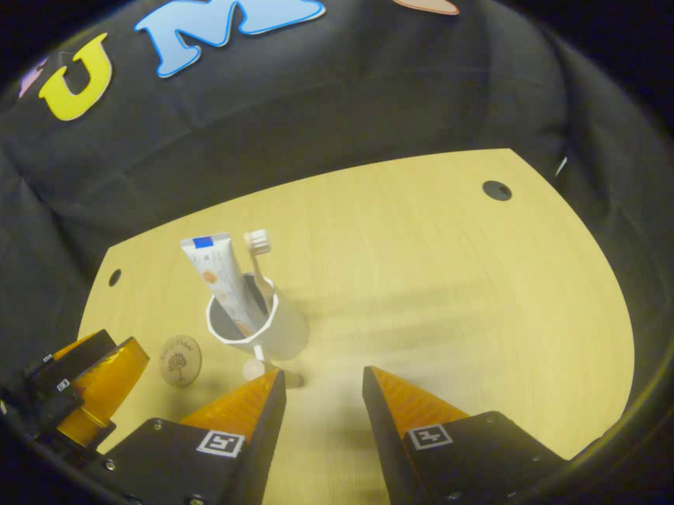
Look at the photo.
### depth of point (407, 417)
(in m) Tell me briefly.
0.080 m from the camera.

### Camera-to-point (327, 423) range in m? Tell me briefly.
The camera is 0.201 m from point (327, 423).

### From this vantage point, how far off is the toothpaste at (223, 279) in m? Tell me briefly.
0.189 m or so.

